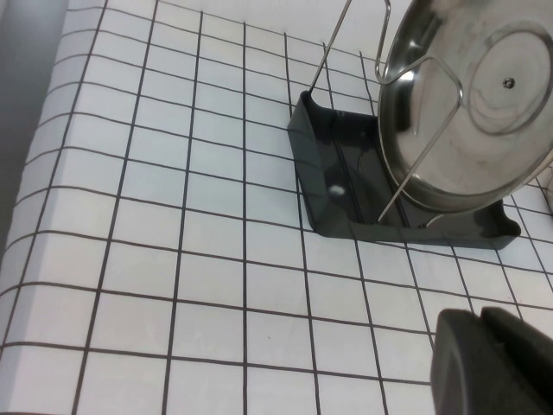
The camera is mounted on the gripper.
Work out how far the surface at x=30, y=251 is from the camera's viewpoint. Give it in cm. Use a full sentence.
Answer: In camera coordinates, the surface at x=30, y=251 has a depth of 33.3 cm.
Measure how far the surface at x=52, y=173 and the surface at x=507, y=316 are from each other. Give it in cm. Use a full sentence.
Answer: Measured in 3D, the distance from the surface at x=52, y=173 to the surface at x=507, y=316 is 34.2 cm.
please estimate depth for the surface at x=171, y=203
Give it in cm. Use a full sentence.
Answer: The z-distance from the camera to the surface at x=171, y=203 is 38.5 cm.
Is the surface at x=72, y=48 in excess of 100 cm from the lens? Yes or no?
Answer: no
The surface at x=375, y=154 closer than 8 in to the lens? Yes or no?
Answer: no
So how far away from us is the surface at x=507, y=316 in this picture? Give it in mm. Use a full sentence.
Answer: Measured from the camera, the surface at x=507, y=316 is 104 mm away.
